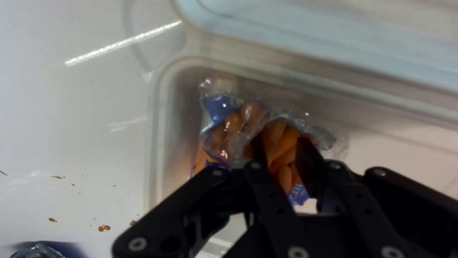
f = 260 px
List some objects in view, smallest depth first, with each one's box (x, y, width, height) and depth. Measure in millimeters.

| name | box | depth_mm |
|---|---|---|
| clear plastic lid | [173, 0, 285, 129] | 146 |
| plastic bag of carrots | [191, 74, 157, 131] | 162 |
| clear plastic container | [145, 0, 313, 257] | 166 |

